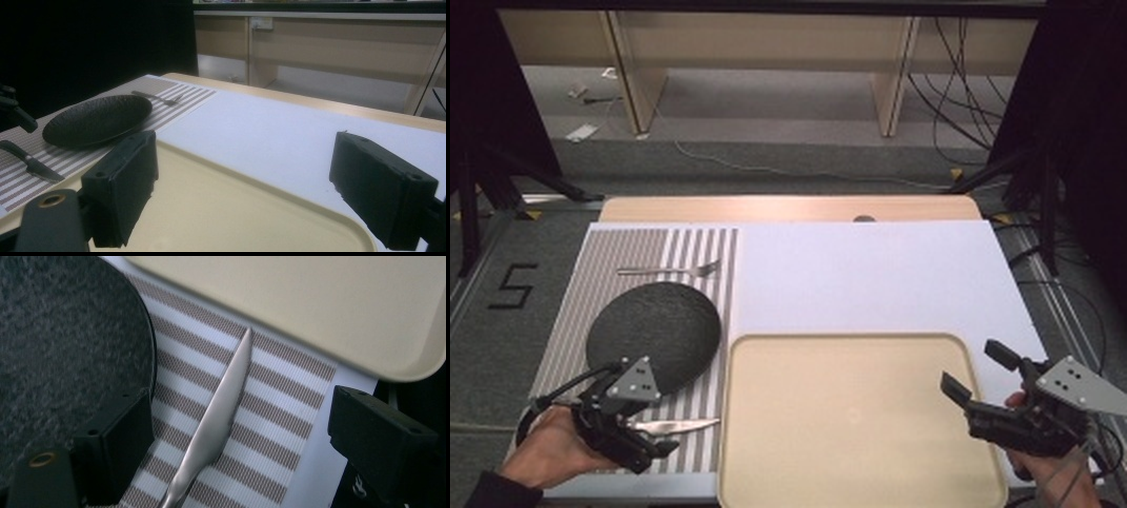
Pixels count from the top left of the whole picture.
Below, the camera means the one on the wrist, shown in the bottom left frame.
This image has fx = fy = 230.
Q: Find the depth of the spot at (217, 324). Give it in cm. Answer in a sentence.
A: The camera sees the spot at (217, 324) at a depth of 18.1cm.
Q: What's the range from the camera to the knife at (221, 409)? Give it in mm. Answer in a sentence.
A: Measured from the camera, the knife at (221, 409) is 165mm away.
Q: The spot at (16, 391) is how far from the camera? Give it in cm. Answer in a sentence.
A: From where the picture was taken, the spot at (16, 391) is about 16.9cm away.
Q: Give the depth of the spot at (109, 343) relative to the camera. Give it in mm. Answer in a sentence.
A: The estimated depth of the spot at (109, 343) from the camera is 173mm.
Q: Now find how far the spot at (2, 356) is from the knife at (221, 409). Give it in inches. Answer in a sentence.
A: Measured in 3D, the distance from the knife at (221, 409) to the spot at (2, 356) is 6.9in.
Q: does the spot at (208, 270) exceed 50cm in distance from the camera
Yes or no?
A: no
